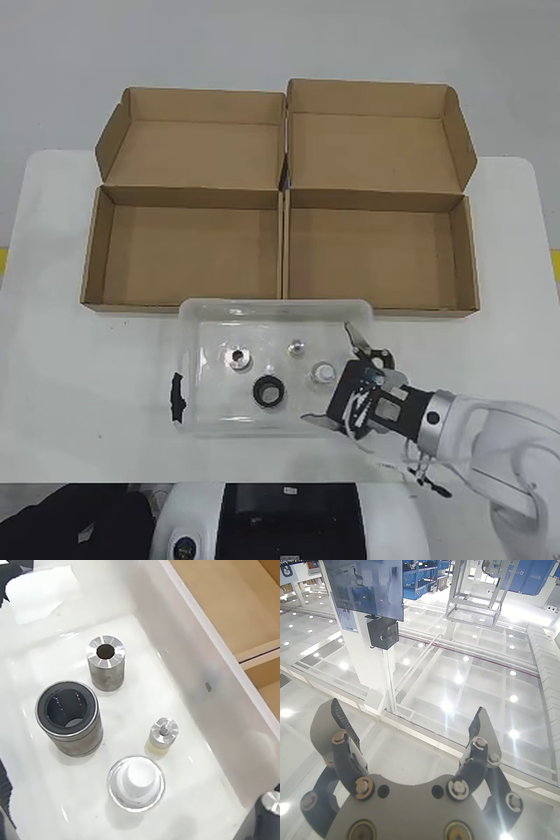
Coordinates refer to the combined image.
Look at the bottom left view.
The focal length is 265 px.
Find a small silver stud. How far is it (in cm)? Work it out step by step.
Pixel: (163, 731)
Opposite edges: (149, 731), (172, 744)
Span in the image = √((172 - 149)² + (744 - 731)²) = 26 px
Actual span ≈ 2.4 cm
Depth = focal length × actual span / span in the image = 265 × 2.4 / 26 = 24.5 cm
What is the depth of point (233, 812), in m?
0.261
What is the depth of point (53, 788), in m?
0.261
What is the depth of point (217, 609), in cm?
34.1
